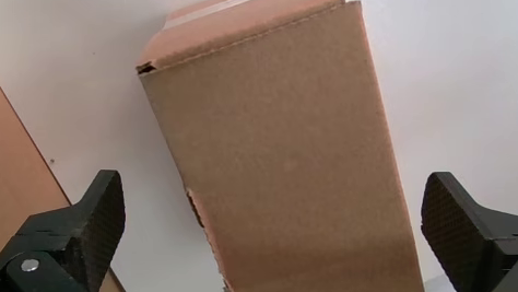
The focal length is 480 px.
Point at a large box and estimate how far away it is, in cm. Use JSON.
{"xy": [259, 77], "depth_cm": 10.6}
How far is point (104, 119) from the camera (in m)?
0.361
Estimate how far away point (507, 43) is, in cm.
37.9
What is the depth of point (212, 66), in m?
0.104
